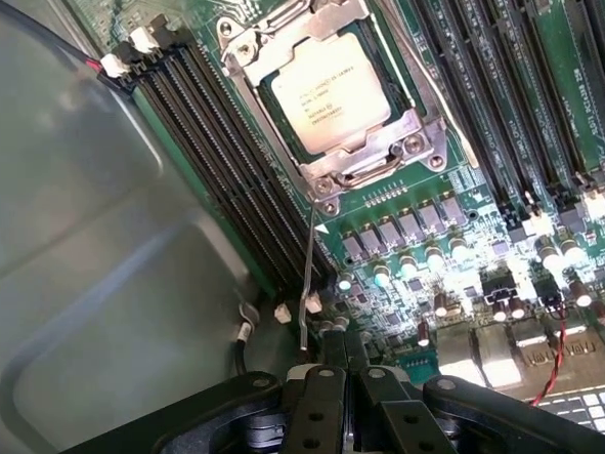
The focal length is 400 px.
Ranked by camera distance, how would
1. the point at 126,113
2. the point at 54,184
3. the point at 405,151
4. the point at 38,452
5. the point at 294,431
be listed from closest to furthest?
1. the point at 294,431
2. the point at 38,452
3. the point at 54,184
4. the point at 405,151
5. the point at 126,113

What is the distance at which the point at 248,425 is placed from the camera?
9.8 centimetres

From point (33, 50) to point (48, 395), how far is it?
136 millimetres

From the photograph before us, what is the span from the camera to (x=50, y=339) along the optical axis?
0.133 metres

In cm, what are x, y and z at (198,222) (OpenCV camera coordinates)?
(-5.7, -0.2, 22.1)

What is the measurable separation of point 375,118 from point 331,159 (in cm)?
2.7

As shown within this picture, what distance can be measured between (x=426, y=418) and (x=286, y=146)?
5.37 inches

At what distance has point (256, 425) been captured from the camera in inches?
3.87

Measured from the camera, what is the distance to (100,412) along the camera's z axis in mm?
139

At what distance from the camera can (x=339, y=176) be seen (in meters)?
0.195

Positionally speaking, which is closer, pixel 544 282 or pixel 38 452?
pixel 38 452

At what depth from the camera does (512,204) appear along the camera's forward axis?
0.177 metres

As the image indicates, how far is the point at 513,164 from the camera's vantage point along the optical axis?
0.171 m

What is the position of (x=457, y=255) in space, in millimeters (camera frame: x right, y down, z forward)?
(75, 14, 192)

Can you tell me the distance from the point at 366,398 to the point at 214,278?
0.135 metres

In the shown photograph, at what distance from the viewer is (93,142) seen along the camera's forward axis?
17.8cm

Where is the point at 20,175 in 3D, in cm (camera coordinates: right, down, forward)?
(-10.0, -1.8, 14.4)

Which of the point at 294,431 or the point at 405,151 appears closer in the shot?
the point at 294,431

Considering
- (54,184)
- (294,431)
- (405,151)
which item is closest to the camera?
(294,431)

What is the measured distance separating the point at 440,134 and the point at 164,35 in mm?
124

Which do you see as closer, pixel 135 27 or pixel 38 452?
pixel 38 452

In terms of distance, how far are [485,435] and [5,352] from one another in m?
0.135

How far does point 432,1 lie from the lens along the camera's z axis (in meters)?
0.153
